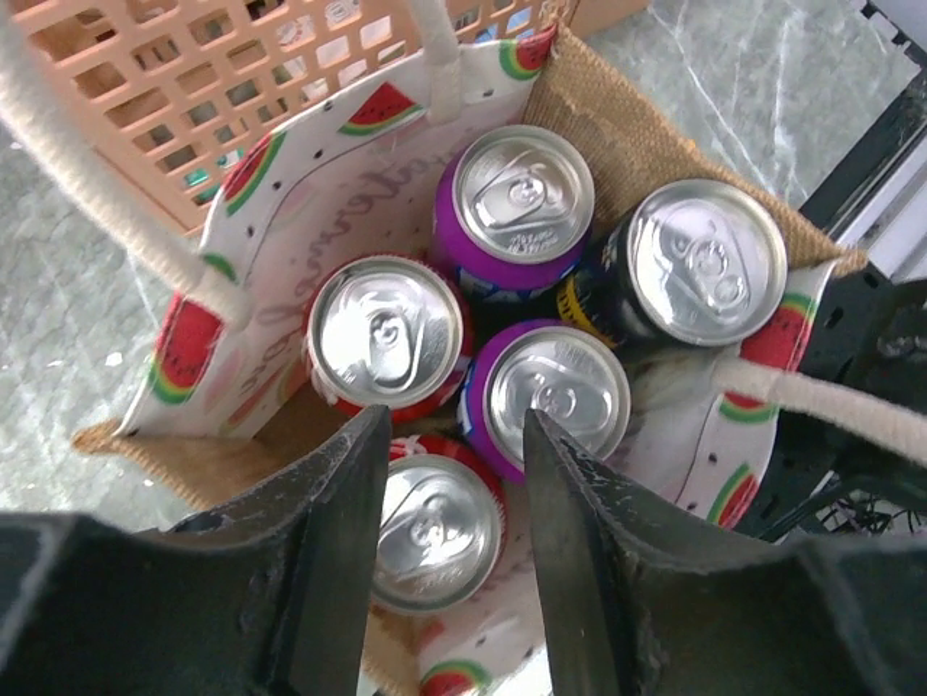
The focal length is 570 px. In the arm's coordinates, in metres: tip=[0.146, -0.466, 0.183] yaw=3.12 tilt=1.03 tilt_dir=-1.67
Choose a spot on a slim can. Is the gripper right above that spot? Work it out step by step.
Slim can: at (690, 271)
Where the gripper would land: (443, 428)
Gap right in the picture ≈ 0.075 m
Gap up in the picture ≈ 0.050 m
Picture right, in the arm's axes = (cos(yaw), sin(yaw)) = (cos(3.12), sin(3.12)) = (-1.000, 0.022)
Picture up, in the arm's axes = (-sin(yaw), cos(yaw)) = (-0.022, -1.000)
Move = gap right * picture right + gap up * picture up = 0.075 * (-1.000, 0.022) + 0.050 * (-0.022, -1.000) = (-0.076, -0.048) m
Target = tip + move = (0.146, -0.466) + (-0.076, -0.048) = (0.070, -0.514) m
Length of the move = sqrt((-0.076)^2 + (-0.048)^2) = 0.090 m
Lined up (within 0.02 m)? 0.090 >= 0.02, so no
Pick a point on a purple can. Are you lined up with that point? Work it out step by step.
Purple can: at (516, 196)
Where the gripper would land: (443, 428)
Gap right in the picture ≈ 0.024 m
Gap up in the picture ≈ 0.086 m
Picture right, in the arm's axes = (cos(yaw), sin(yaw)) = (cos(3.12), sin(3.12)) = (-1.000, 0.022)
Picture up, in the arm's axes = (-sin(yaw), cos(yaw)) = (-0.022, -1.000)
Move = gap right * picture right + gap up * picture up = 0.024 * (-1.000, 0.022) + 0.086 * (-0.022, -1.000) = (-0.026, -0.085) m
Target = tip + move = (0.146, -0.466) + (-0.026, -0.085) = (0.120, -0.551) m
Length of the move = sqrt((-0.026)^2 + (-0.085)^2) = 0.089 m
Lined up (within 0.02 m)? 0.089 >= 0.02, so no
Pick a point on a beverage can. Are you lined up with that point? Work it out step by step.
Beverage can: at (442, 522)
Where the gripper would land: (443, 428)
Gap right in the picture ≈ -0.001 m
Gap up in the picture ≈ -0.032 m
Picture right, in the arm's axes = (cos(yaw), sin(yaw)) = (cos(3.12), sin(3.12)) = (-1.000, 0.022)
Picture up, in the arm's axes = (-sin(yaw), cos(yaw)) = (-0.022, -1.000)
Move = gap right * picture right + gap up * picture up = -0.001 * (-1.000, 0.022) + (-0.032) * (-0.022, -1.000) = (0.002, 0.032) m
Target = tip + move = (0.146, -0.466) + (0.002, 0.032) = (0.148, -0.434) m
Length of the move = sqrt(0.002^2 + 0.032^2) = 0.032 m
Lined up (within 0.02 m)? 0.032 >= 0.02, so no
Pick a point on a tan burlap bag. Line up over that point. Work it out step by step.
Tan burlap bag: at (635, 152)
Where the gripper would land: (443, 428)
Gap right in the picture ≈ 0.065 m
Gap up in the picture ≈ 0.097 m
Picture right, in the arm's axes = (cos(yaw), sin(yaw)) = (cos(3.12), sin(3.12)) = (-1.000, 0.022)
Picture up, in the arm's axes = (-sin(yaw), cos(yaw)) = (-0.022, -1.000)
Move = gap right * picture right + gap up * picture up = 0.065 * (-1.000, 0.022) + 0.097 * (-0.022, -1.000) = (-0.067, -0.096) m
Target = tip + move = (0.146, -0.466) + (-0.067, -0.096) = (0.079, -0.562) m
Length of the move = sqrt((-0.067)^2 + (-0.096)^2) = 0.117 m
Lined up already (within 0.02 m)? 0.117 >= 0.02, so no
